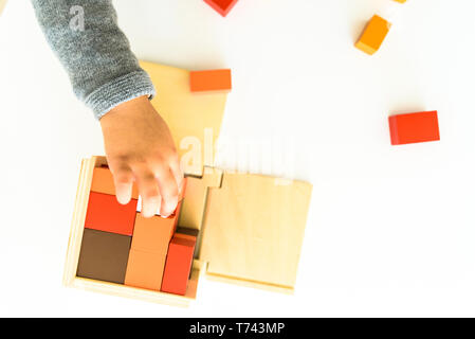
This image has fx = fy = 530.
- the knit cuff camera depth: 43 centimeters
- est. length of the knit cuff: 5 centimeters
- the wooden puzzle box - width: 23 centimeters
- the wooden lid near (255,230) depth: 54 centimeters
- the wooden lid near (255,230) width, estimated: 10 centimeters
